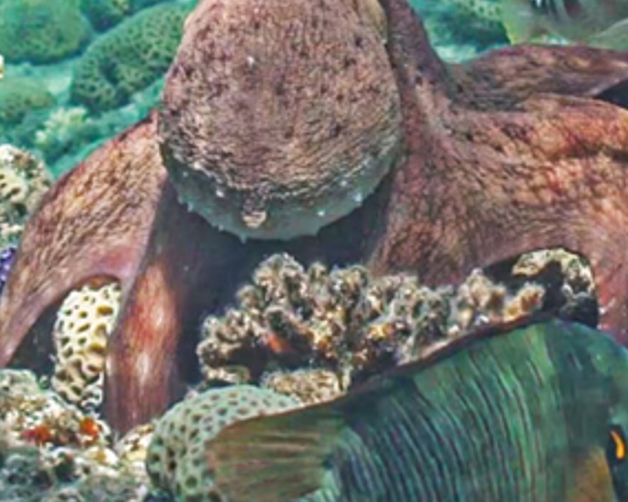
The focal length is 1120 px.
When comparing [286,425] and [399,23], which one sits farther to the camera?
[399,23]

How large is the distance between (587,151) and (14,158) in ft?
13.0

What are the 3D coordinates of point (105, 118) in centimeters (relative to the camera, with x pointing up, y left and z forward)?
(135, 213, 1132)

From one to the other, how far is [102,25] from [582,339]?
44.8ft

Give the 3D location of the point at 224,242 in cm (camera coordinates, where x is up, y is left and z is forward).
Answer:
(4, 37, 465)

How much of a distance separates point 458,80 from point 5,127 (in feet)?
27.5

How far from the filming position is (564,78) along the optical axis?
483 centimetres

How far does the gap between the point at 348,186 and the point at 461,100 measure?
0.80 metres

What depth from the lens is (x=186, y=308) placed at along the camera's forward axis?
183 inches

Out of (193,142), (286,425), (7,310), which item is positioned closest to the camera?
(286,425)

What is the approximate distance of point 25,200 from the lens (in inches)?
270

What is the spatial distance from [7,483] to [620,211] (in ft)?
8.18

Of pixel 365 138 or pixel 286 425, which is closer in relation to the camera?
pixel 286 425

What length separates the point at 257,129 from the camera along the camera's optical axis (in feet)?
13.4

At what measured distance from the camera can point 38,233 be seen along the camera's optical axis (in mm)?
5046

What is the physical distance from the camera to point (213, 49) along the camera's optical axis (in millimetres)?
4222

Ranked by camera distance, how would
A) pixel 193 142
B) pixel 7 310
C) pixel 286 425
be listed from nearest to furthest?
1. pixel 286 425
2. pixel 193 142
3. pixel 7 310

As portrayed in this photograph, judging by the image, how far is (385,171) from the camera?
14.4 feet

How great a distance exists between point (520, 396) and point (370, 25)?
2.52 metres

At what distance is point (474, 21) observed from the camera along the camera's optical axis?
968cm

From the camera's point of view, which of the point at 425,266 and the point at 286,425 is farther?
the point at 425,266

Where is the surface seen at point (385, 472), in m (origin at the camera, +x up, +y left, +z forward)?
(-0.43, -0.14, 2.18)

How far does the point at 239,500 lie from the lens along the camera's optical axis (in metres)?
2.16
